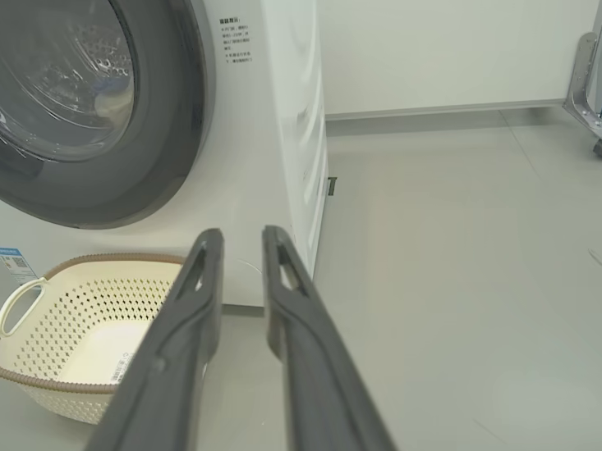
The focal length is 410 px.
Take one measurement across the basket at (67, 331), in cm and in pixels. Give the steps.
True size ≈ 22.8 cm
Edges: (32, 398), (109, 254)
Apparent size = √((109 − 32)² + (398 − 254)²) = 163 px
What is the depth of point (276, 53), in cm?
42.6
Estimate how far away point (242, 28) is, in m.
0.408
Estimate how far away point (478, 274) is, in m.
0.665
